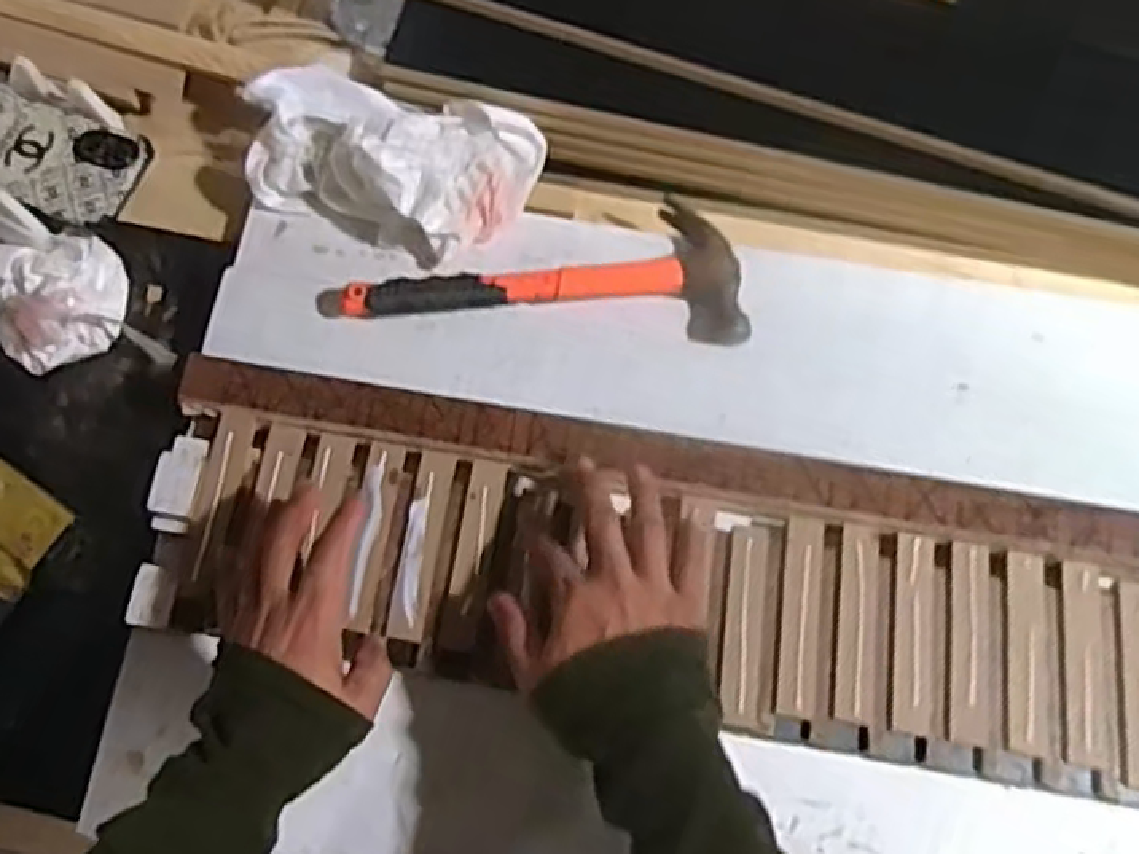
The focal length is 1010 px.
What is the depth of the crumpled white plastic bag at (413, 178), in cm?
65.8
